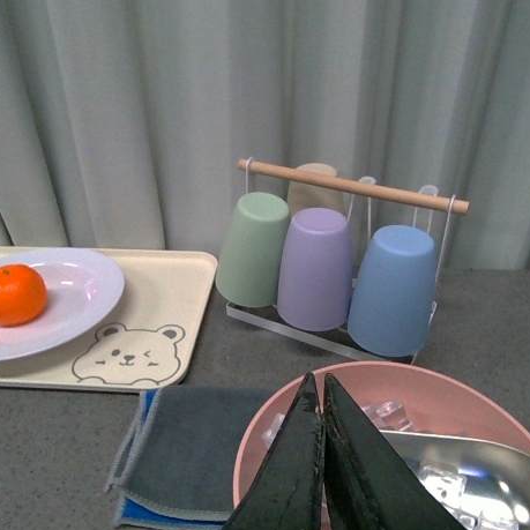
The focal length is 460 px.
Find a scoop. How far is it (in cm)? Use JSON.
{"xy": [508, 482], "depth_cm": 27.1}
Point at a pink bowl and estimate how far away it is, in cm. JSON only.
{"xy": [445, 407], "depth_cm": 34.4}
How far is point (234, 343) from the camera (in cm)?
53.4
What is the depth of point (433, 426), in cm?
35.1
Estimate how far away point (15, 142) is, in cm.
58.1
